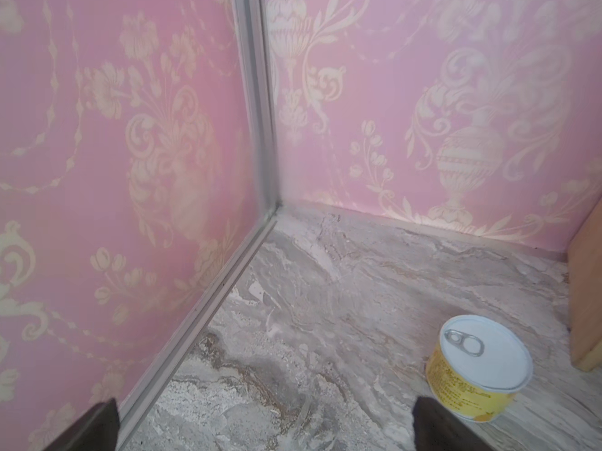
Seen from the wrist camera, the lid is offset from the fingertips by 21 cm to the right.
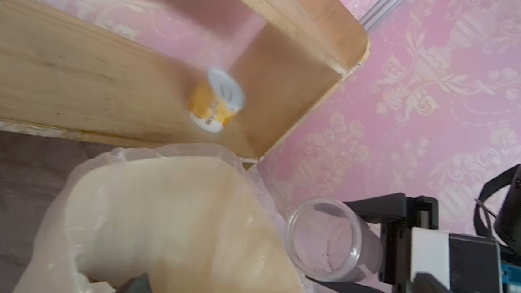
Seen from the wrist camera, the thin plastic liner is offset from the fingertips by 13 cm to the left.
